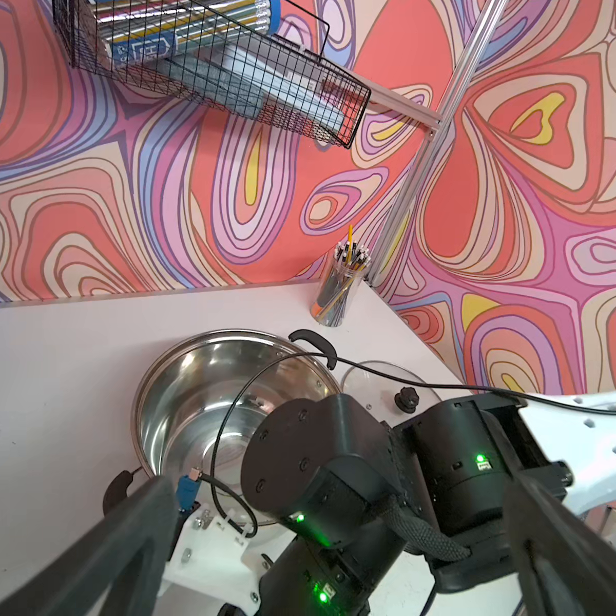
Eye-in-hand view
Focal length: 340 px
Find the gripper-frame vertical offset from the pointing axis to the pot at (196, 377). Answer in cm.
Down by 21.6 cm.

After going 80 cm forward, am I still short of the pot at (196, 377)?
Nope.

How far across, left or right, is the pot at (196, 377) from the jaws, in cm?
Left by 20.0 cm.

